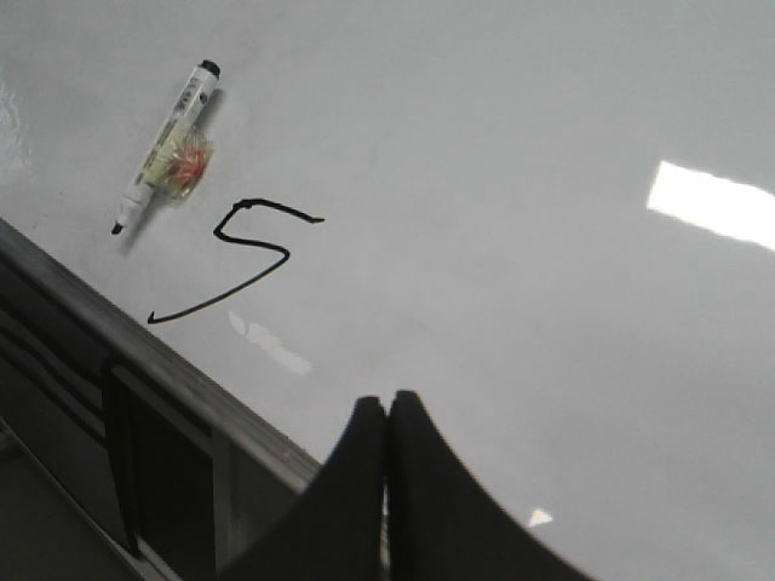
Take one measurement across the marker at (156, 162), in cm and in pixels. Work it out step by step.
True size ≈ 13.0 cm
Edges: (116, 234), (213, 63)
Size in the image = √((213 − 116)² + (234 − 63)²) = 197 px
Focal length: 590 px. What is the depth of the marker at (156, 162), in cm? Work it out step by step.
Distance from the camera = focal length × true size ÷ size in the image = 590 × 13.0 ÷ 197 = 38.9 cm
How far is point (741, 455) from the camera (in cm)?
24.0
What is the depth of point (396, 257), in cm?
32.4
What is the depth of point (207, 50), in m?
0.427
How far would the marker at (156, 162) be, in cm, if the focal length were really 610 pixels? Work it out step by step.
Distance from the camera = focal length × true size ÷ size in the image = 610 × 13.0 ÷ 197 = 40.3 cm
